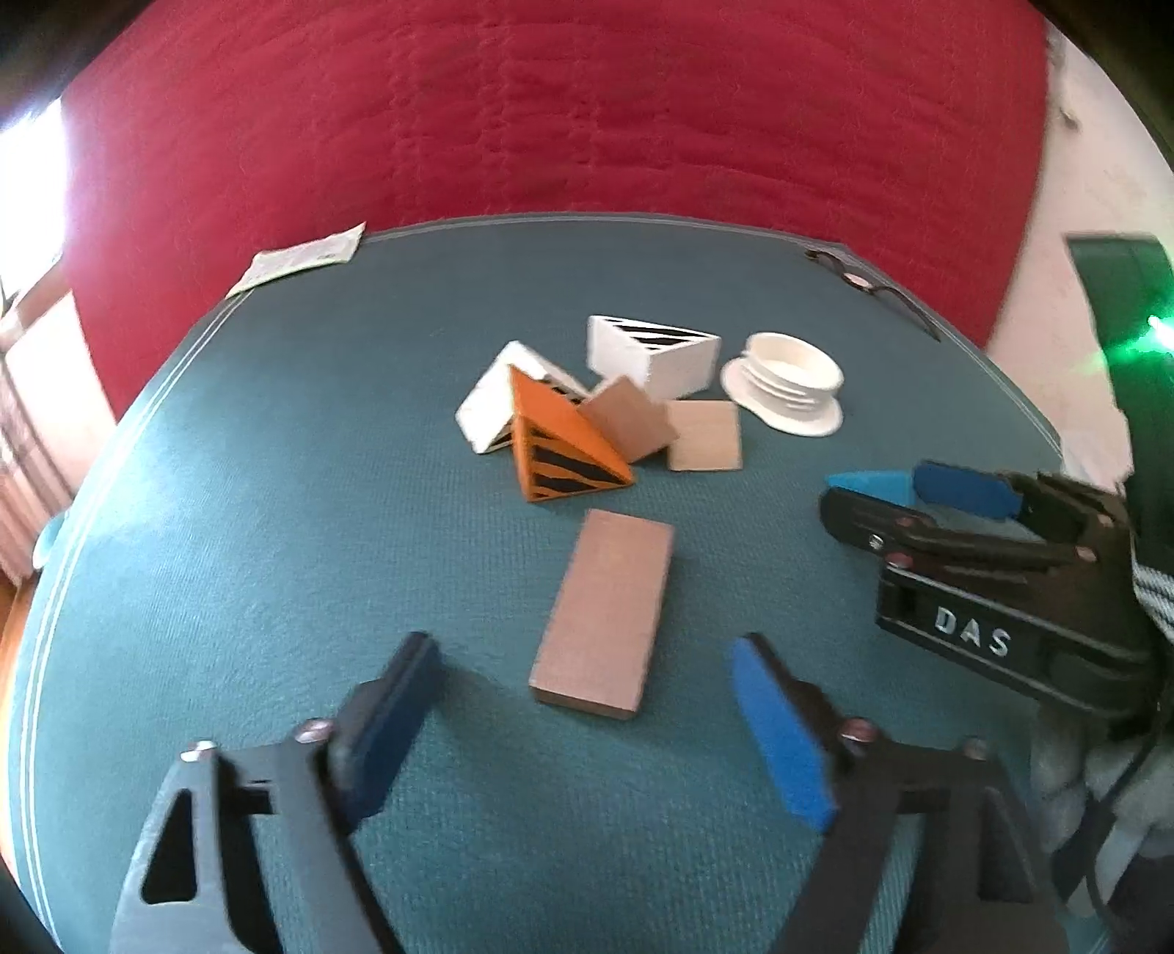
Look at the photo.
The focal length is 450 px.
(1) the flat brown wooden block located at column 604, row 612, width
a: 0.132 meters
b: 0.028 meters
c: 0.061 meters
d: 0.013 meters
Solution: b
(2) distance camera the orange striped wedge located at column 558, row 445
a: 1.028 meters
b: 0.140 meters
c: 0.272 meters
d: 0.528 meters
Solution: b
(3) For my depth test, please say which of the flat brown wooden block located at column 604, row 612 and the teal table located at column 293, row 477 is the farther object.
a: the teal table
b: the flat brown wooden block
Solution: a
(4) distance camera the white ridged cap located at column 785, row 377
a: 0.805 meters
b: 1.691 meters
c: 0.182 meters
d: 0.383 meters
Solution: c
